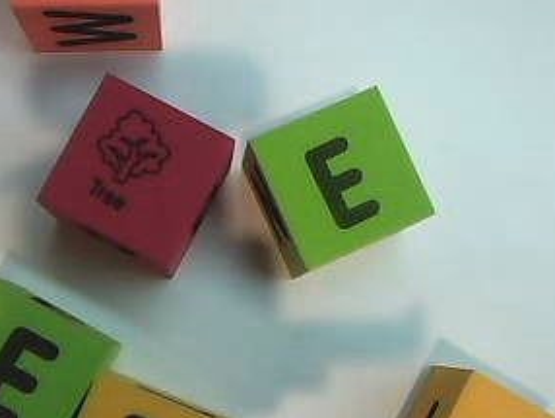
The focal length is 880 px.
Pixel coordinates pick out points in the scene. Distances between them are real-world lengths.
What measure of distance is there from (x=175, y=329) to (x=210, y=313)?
1.5cm

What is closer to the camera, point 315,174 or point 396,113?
point 315,174

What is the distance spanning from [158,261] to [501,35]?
0.182m

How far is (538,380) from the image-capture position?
35.7 cm

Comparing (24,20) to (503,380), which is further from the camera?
(503,380)

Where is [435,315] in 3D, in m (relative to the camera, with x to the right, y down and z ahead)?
(0.064, 0.043, 0.357)

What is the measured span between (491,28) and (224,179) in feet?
0.433

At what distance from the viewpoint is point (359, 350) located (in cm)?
35.2

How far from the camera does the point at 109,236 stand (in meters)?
0.298

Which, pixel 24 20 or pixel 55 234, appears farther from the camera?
pixel 55 234

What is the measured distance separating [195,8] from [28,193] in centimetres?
10.1

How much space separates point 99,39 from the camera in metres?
0.344

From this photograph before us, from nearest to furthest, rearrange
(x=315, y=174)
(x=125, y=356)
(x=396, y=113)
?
(x=315, y=174), (x=125, y=356), (x=396, y=113)

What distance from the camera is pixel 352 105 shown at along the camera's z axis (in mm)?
314

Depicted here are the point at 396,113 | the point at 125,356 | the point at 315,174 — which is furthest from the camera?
the point at 396,113

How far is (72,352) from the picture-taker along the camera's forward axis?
29.1 centimetres

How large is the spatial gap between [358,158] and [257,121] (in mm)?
64

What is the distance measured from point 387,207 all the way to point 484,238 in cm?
7.2

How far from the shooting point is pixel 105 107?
0.997ft

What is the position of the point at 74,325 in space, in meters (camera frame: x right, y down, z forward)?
(-0.067, 0.039, 0.293)

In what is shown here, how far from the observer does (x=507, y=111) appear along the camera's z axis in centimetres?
37.3

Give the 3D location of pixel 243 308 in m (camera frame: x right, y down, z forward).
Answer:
(-0.014, 0.039, 0.350)

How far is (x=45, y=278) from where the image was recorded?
343 mm
